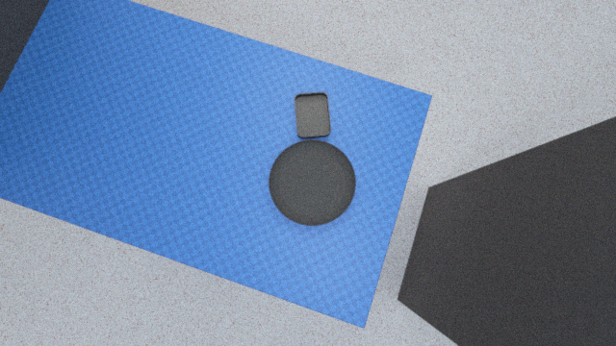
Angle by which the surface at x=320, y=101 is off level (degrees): 1°
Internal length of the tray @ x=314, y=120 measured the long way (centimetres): 10 centimeters
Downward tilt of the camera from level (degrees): 80°
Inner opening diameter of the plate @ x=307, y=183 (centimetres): 18 centimeters
